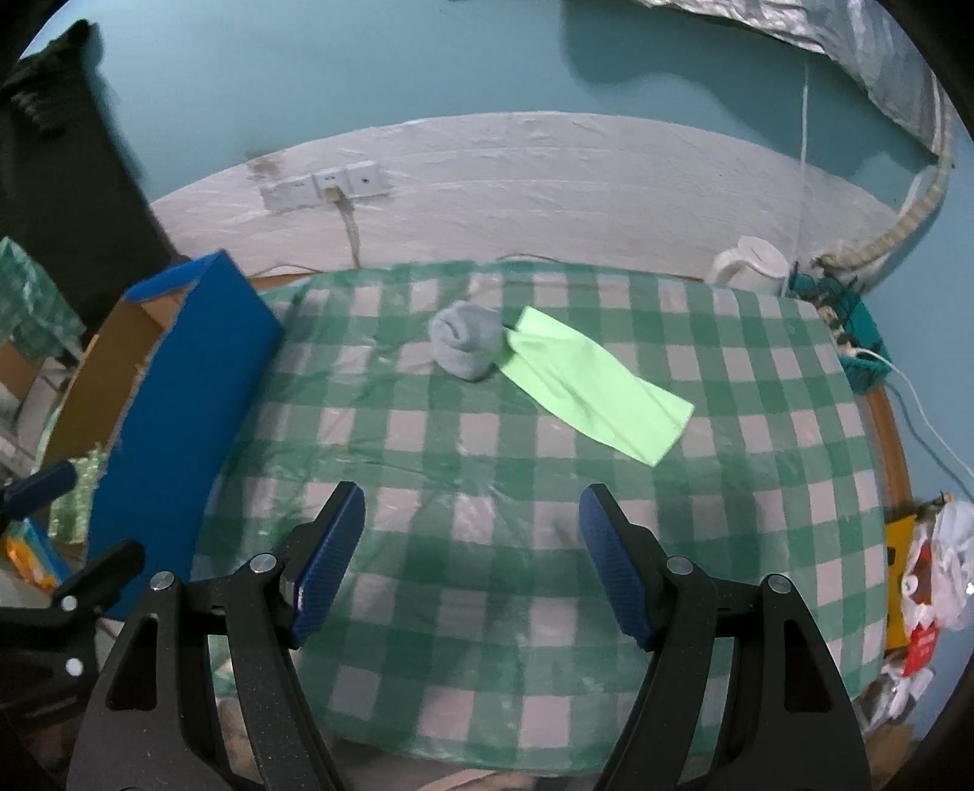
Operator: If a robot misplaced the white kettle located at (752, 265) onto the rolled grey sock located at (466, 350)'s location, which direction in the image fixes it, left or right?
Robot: right
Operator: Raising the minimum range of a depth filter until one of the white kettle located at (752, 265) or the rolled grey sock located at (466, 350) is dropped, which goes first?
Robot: the rolled grey sock
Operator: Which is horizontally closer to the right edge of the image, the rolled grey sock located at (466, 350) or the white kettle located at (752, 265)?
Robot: the white kettle
